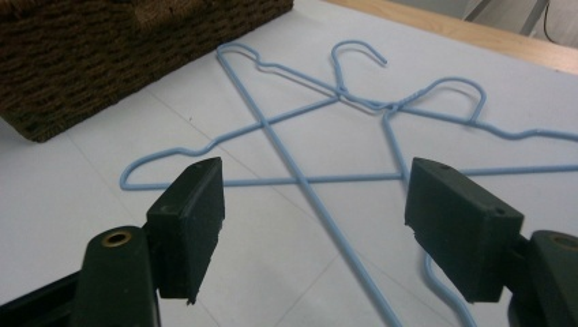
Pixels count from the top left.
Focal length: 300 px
In camera coordinates, point (560,68) has a depth of 33.9 cm.
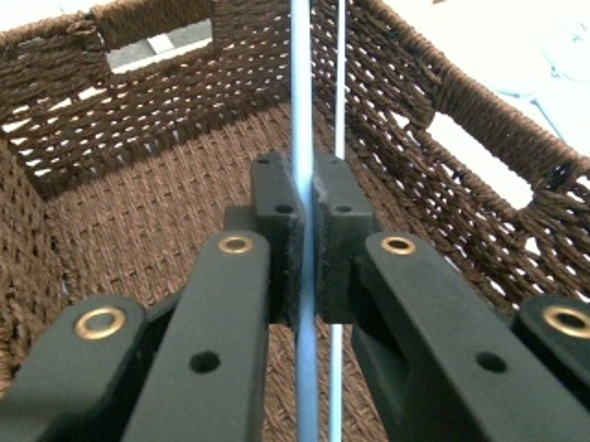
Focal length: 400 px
In camera coordinates, point (365,43) has a depth of 28.8 cm.
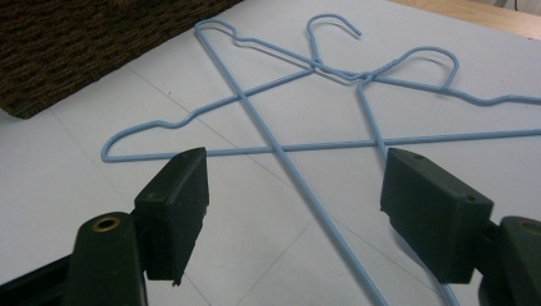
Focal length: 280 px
In camera coordinates, point (523,249) has a depth of 5.6 cm.
